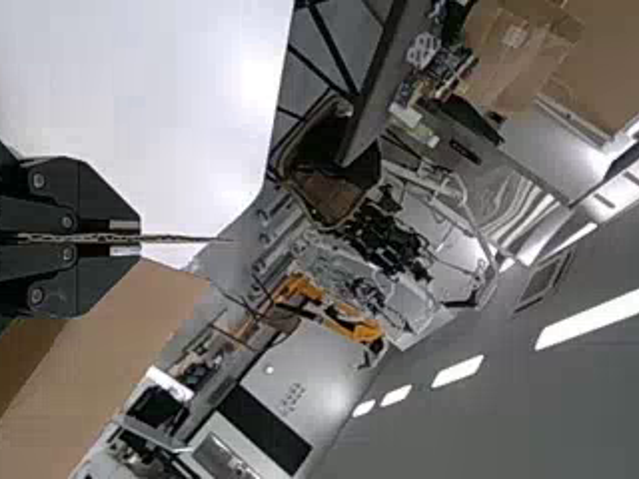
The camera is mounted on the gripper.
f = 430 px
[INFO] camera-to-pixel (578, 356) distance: 3.5 m.
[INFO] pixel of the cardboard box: (524, 52)
